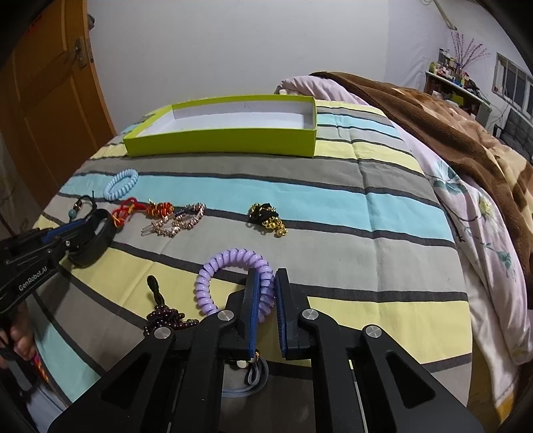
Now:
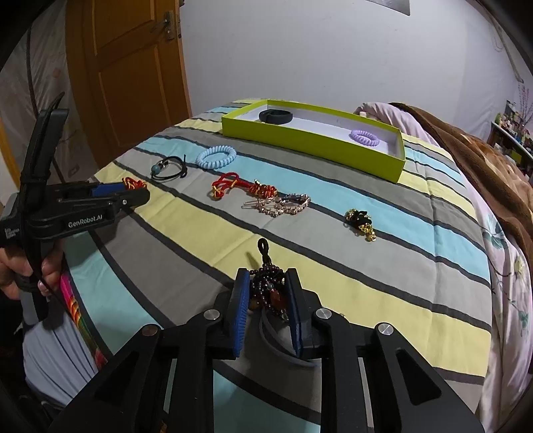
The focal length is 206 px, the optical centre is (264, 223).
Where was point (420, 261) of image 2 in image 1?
[351, 243]
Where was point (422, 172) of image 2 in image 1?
[347, 136]
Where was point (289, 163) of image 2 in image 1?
[189, 169]
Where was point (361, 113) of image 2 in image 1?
[281, 91]
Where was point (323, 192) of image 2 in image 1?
[223, 193]
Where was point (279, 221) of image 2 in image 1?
[177, 240]
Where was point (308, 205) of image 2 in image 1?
[204, 213]
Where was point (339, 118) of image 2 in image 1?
[246, 102]
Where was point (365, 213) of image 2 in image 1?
[267, 206]
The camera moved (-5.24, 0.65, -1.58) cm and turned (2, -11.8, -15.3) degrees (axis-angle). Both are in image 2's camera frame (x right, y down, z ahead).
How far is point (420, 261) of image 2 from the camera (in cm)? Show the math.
In image 1: (351, 243)
Lens distortion: too large to triangulate
Depth ~ 14.1 cm
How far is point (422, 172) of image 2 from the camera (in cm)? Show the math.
In image 1: (347, 136)
Lens distortion: too large to triangulate
Depth ~ 23.8 cm
